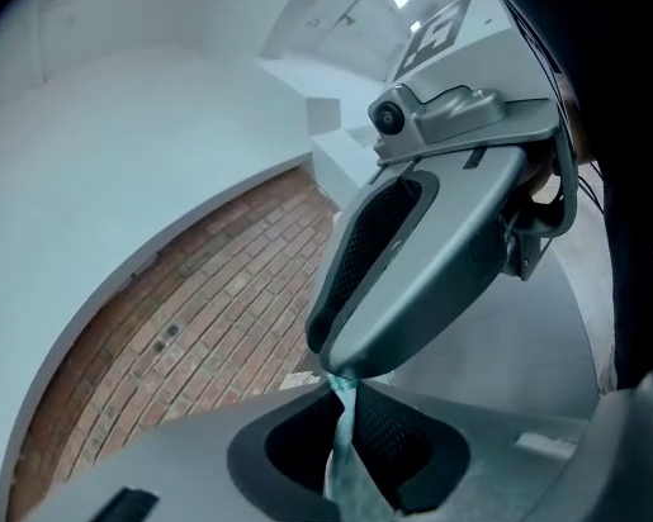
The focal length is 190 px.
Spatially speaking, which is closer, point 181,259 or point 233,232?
point 181,259

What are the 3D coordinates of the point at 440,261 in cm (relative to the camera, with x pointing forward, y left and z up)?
(5.5, -3.6, 0.0)

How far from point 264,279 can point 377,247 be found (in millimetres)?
719

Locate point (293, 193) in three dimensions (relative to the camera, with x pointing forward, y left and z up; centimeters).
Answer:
(104.0, 18.3, 37.5)

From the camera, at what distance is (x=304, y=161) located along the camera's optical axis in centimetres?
111.0

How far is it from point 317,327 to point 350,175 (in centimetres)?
109.2

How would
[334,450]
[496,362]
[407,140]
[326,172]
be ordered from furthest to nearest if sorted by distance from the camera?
[326,172] > [496,362] > [407,140] > [334,450]

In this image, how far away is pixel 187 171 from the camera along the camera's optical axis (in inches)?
24.31

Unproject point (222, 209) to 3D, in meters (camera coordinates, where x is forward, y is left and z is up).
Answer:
(0.786, 0.450, 0.229)

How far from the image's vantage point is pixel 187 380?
0.480 metres

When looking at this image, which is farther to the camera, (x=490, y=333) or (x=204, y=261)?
(x=204, y=261)

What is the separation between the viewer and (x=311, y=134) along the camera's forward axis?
3.302 ft

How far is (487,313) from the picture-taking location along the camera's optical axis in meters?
0.272

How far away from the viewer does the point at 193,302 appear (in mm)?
597

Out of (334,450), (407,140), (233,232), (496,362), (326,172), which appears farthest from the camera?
(326,172)

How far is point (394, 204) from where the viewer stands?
4.34 inches

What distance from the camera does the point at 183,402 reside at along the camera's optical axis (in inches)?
17.39

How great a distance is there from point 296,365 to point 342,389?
720 mm

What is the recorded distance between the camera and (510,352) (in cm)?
18.9

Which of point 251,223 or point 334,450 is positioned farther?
point 251,223

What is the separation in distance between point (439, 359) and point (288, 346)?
0.573 metres

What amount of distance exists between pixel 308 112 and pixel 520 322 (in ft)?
3.985

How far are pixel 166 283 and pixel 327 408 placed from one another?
75.4 centimetres
